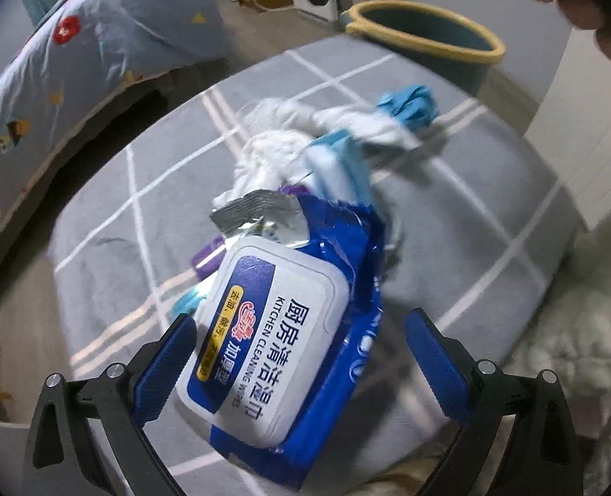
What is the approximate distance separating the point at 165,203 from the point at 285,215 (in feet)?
0.494

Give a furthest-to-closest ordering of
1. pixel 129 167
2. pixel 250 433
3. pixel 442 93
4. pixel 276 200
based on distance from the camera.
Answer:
pixel 129 167, pixel 442 93, pixel 276 200, pixel 250 433

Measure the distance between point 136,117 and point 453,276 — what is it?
973 millimetres

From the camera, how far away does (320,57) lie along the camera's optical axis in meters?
0.268

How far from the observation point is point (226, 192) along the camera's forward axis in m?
0.197

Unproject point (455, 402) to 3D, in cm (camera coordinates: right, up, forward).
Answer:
(4.8, -5.0, 6.2)

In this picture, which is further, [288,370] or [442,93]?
[442,93]

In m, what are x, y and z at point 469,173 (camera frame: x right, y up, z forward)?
(0.137, 0.061, 0.178)

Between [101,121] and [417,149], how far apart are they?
723mm

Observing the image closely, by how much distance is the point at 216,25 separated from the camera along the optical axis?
15.48 inches

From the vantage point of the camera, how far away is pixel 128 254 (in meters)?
0.195

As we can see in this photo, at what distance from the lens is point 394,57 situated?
0.249 m

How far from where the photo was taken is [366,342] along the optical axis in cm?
9.9

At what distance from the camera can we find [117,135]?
2.142ft

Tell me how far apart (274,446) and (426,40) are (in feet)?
1.292

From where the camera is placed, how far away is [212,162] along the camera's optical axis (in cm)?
22.2

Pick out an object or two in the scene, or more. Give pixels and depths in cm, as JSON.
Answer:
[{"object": "blue kitchen cleaning wipes pack", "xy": [277, 343], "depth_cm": 9.5}]

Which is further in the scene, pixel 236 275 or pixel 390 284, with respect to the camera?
pixel 390 284
